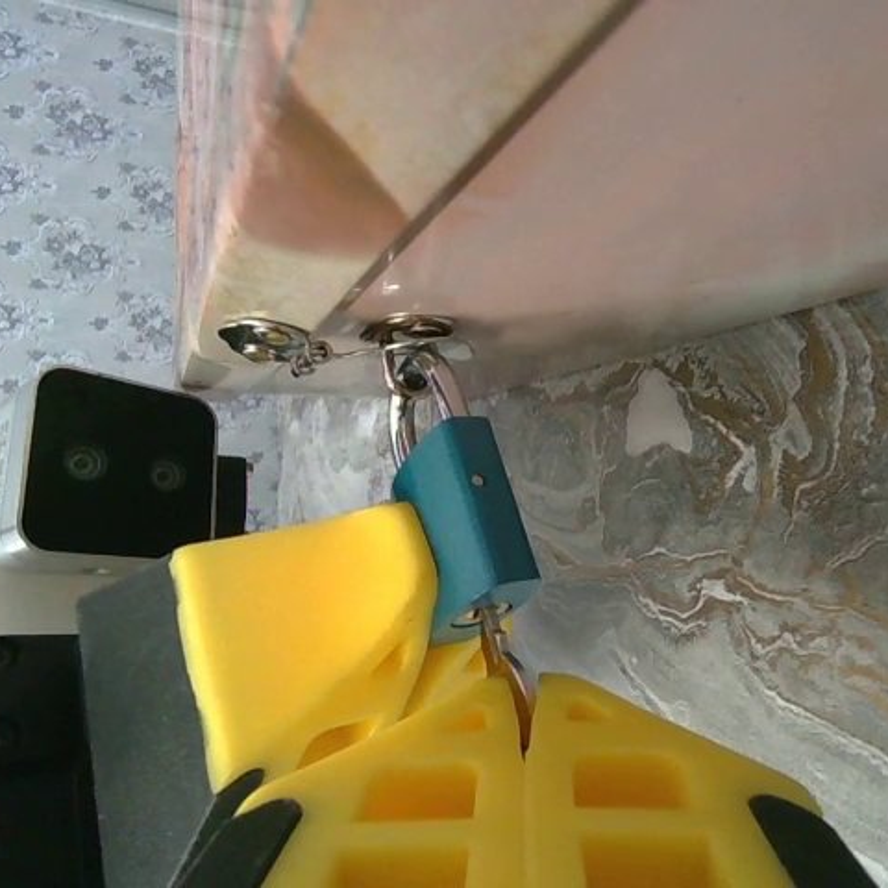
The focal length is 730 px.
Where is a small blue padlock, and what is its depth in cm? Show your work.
Location: (452, 480)
Opposite edges: (418, 350), (485, 608)
Apparent span = √((485 − 418)² + (608 − 350)²) = 267 px
Real span ≈ 3.9 cm
Distance = focal length × real span ÷ apparent span = 730 × 3.9 ÷ 267 = 10.7 cm
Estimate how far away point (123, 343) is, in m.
0.628
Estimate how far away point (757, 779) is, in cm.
6.5
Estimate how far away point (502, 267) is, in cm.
8.5
